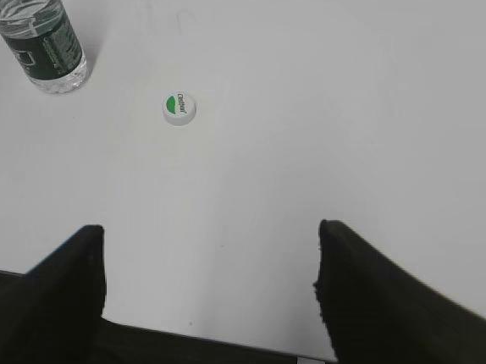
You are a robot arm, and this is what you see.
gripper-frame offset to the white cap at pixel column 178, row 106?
2.7 centimetres to the left, 3.2 centimetres down, 27.4 centimetres forward.

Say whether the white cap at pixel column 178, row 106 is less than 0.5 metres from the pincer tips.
yes

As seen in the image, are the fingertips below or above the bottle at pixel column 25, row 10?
Below.

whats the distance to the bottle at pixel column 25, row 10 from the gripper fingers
Roughly 29.6 centimetres.

